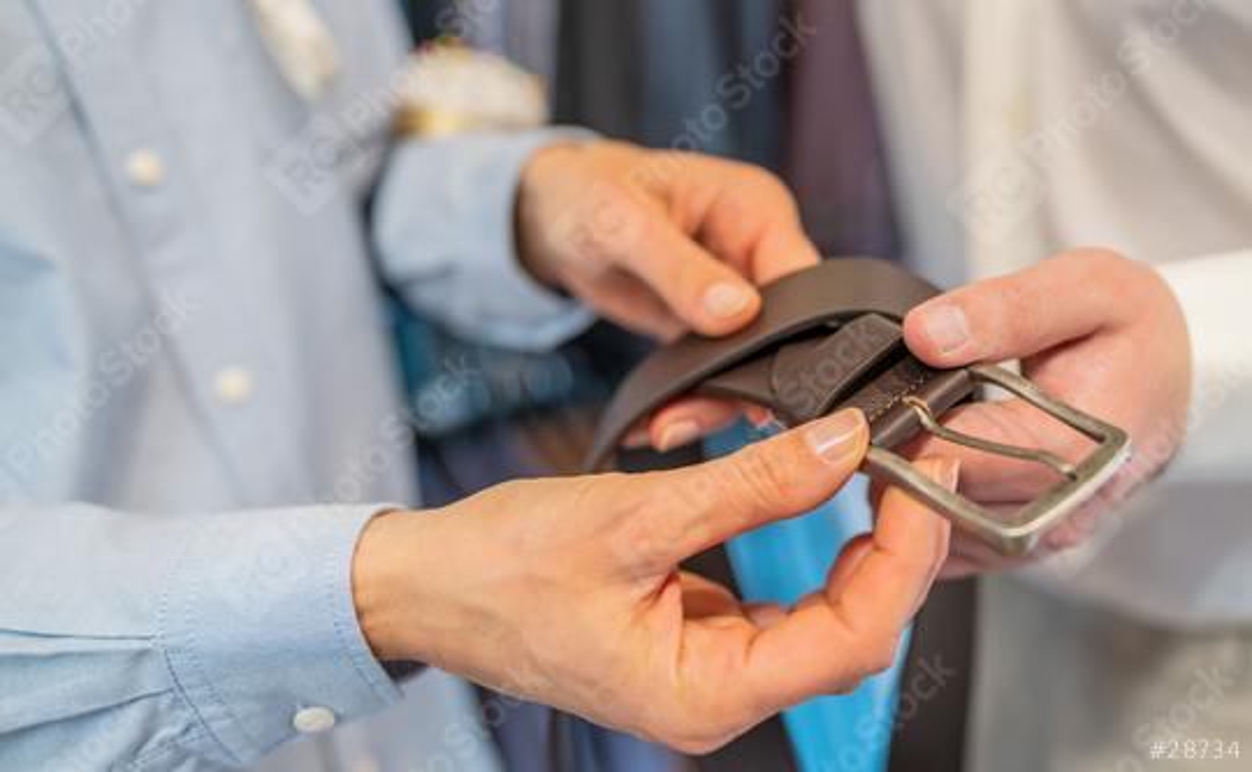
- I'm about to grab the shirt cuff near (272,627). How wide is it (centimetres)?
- approx. 6.1 centimetres
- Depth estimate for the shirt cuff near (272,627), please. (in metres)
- approx. 0.375 metres
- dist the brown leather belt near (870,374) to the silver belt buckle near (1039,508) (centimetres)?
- approx. 6.7 centimetres
